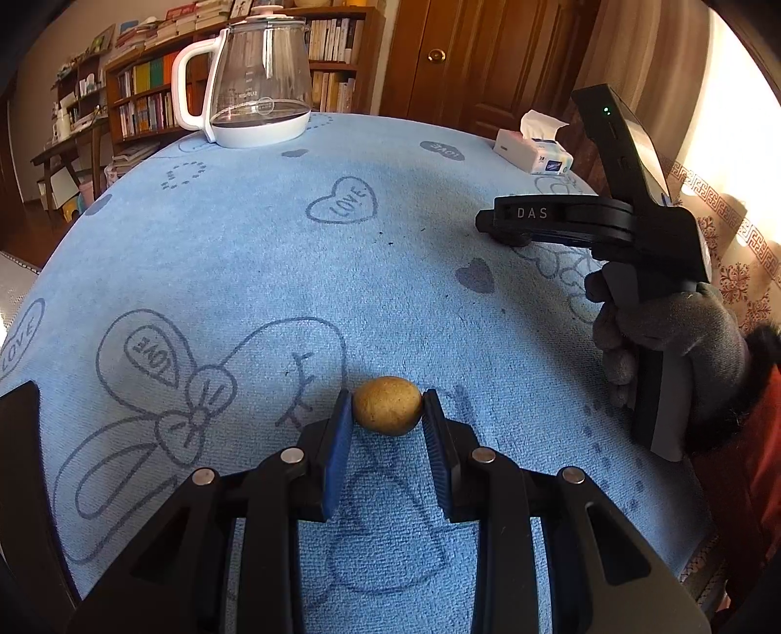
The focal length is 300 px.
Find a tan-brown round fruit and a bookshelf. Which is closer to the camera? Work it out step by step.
Tan-brown round fruit: at (389, 404), depth ~ 11.1 cm
Bookshelf: at (361, 71), depth ~ 86.7 cm
Comparison: 11.1 < 86.7
Closer to the camera: tan-brown round fruit
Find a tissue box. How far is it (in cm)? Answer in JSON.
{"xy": [532, 148], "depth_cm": 37.6}
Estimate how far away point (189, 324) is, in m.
0.141
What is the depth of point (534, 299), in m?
0.203
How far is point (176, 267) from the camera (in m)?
0.164
